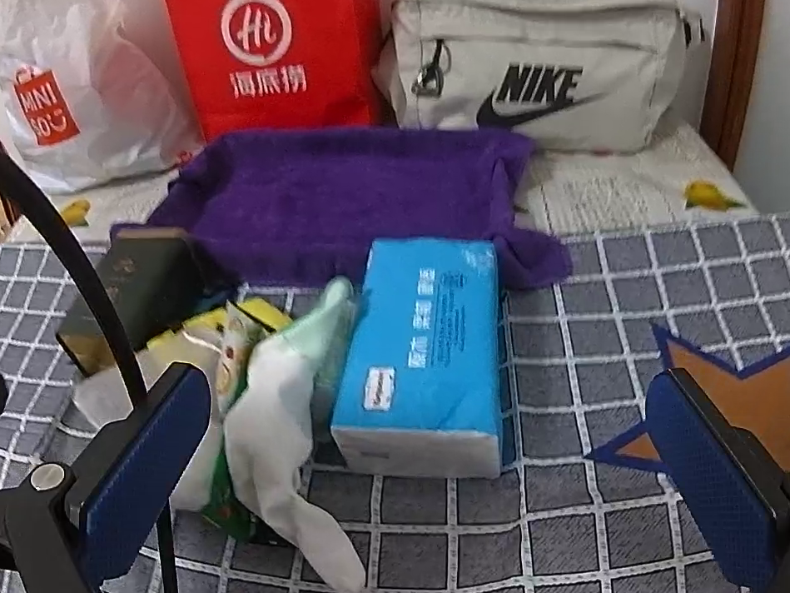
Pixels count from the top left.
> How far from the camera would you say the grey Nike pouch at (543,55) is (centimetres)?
Maybe 51.5 cm.
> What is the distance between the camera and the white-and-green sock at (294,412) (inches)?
The depth is 9.8 in.
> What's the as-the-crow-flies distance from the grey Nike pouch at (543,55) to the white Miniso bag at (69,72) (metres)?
Somewhere around 0.526 m.
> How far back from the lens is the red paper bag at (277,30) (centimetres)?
51.4 cm.
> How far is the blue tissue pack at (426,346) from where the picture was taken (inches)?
It's roughly 11.2 in from the lens.
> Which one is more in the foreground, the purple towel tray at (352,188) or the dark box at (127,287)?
The dark box is in front.
